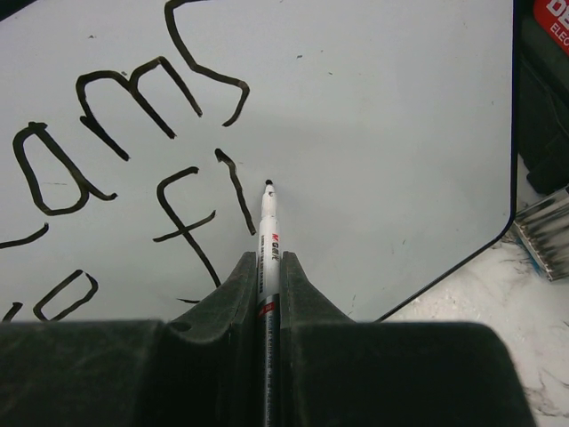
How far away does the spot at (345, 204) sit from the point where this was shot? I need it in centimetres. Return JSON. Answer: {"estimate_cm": 21.5}
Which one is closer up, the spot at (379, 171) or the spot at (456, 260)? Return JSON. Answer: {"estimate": "spot at (379, 171)"}
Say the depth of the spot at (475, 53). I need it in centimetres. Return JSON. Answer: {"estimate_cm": 19.4}
